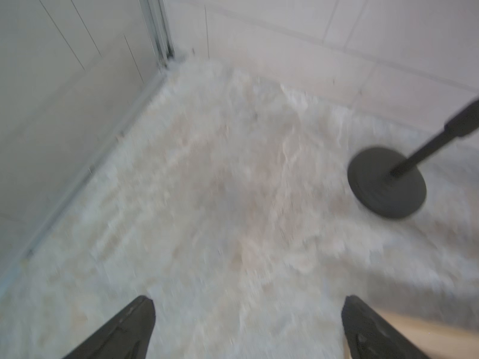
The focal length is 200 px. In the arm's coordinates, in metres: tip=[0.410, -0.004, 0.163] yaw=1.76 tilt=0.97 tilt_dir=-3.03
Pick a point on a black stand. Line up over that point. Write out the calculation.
Black stand: pixel (387, 183)
Spot straight below the gripper: (235, 303)
Offset right in the picture ≈ 0.213 m
Offset up in the picture ≈ 0.138 m
Picture right, in the arm's axes = (cos(yaw), sin(yaw)) = (cos(1.76), sin(1.76)) = (-0.188, 0.982)
Picture up, in the arm's axes = (-sin(yaw), cos(yaw)) = (-0.982, -0.188)
Move = offset right × picture right + offset up × picture up = 0.213 × (-0.188, 0.982) + 0.138 × (-0.982, -0.188) = (-0.176, 0.183) m
Goal = tip + move = (0.410, -0.004) + (-0.176, 0.183) = (0.234, 0.179) m
Length of the move = √((-0.176)² + 0.183²) = 0.254 m
Already lined up (within 0.02 m)? 0.254 ≥ 0.02, so no
